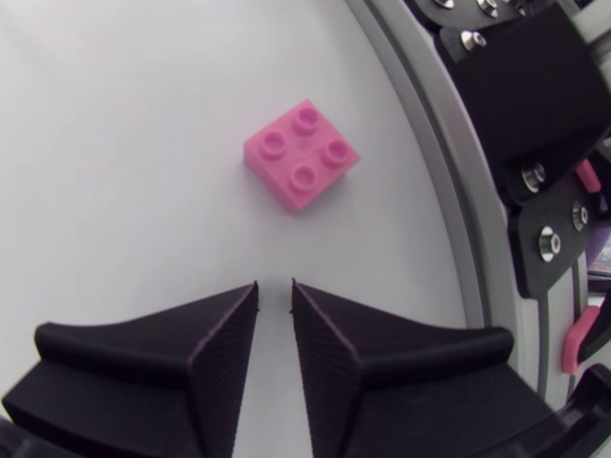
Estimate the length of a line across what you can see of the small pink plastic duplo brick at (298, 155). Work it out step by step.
True span ≈ 3.1 cm
Edges: (270, 123), (327, 188)
Span in the image = √((327 − 270)² + (188 − 123)²) = 86 px
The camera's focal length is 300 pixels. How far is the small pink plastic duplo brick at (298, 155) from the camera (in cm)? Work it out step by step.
Depth = focal length × true span / span in the image = 300 × 3.1 / 86 = 10.8 cm
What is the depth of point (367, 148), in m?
0.13
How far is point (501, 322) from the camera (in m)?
0.10
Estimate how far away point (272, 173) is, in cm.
10.3
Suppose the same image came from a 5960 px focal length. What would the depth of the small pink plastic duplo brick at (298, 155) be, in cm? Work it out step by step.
Depth = focal length × true span / span in the image = 5960 × 3.1 / 86 = 214.8 cm
